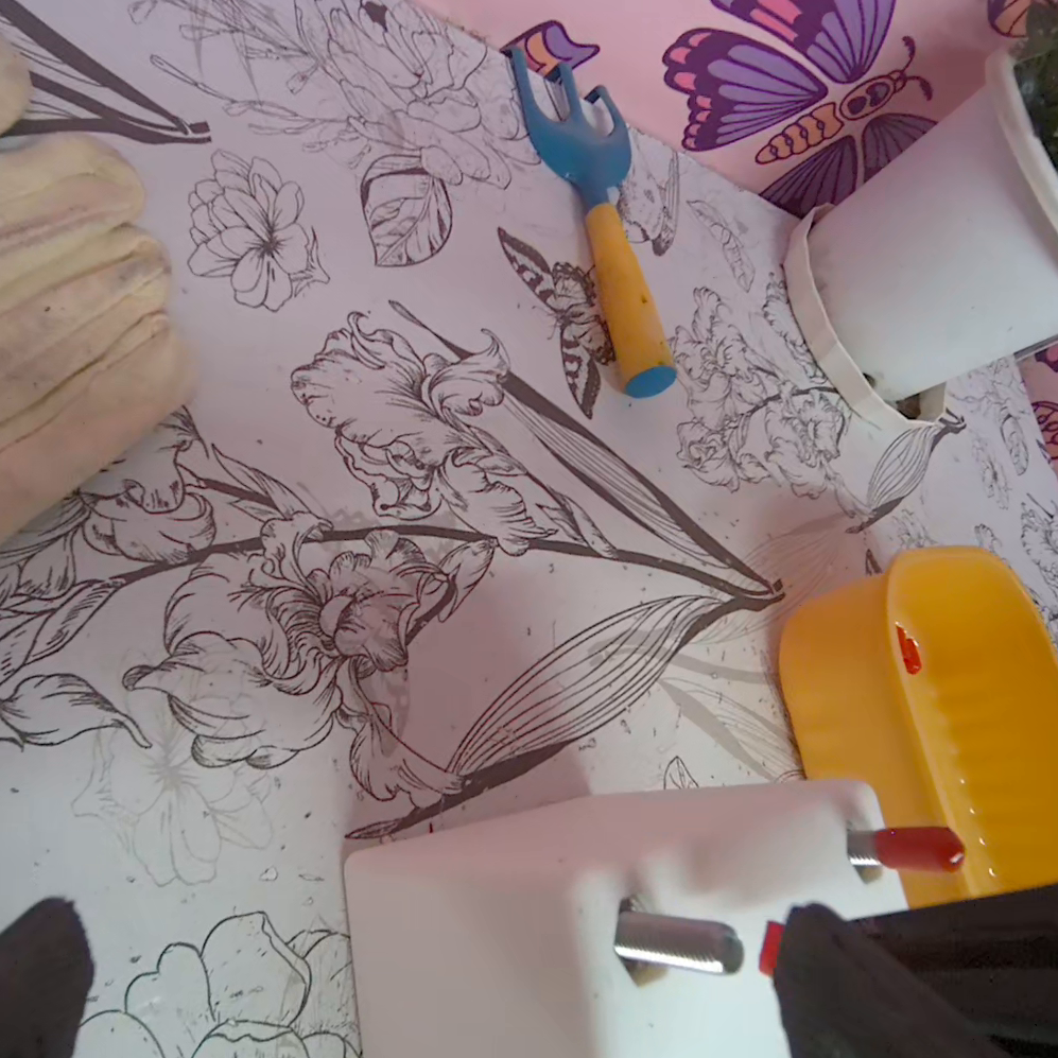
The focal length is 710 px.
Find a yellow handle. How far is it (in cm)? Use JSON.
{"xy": [623, 289], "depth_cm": 35.9}
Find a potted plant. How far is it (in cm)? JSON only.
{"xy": [1012, 230], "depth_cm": 38.4}
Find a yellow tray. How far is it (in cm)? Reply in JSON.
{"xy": [963, 734], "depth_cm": 40.8}
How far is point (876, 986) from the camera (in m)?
0.077
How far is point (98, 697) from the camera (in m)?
0.200
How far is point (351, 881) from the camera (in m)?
0.212
